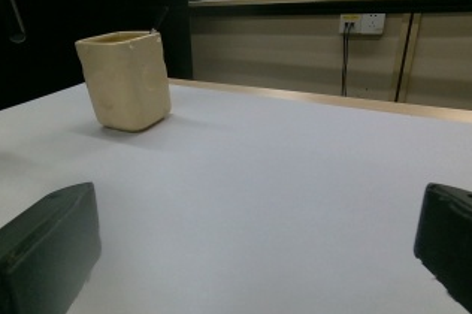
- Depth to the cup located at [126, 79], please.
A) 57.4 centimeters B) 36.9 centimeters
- B) 36.9 centimeters
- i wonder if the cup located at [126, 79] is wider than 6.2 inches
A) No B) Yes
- A) No
